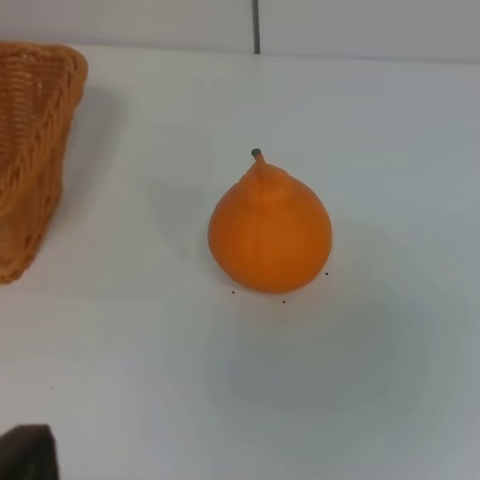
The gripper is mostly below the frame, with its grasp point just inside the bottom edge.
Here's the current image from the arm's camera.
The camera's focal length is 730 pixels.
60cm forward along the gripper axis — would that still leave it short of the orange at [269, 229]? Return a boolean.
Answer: False
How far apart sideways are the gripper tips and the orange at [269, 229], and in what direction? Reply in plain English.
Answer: The TCP must translate sideways to align with the orange at [269, 229], by 1.8cm to the left.
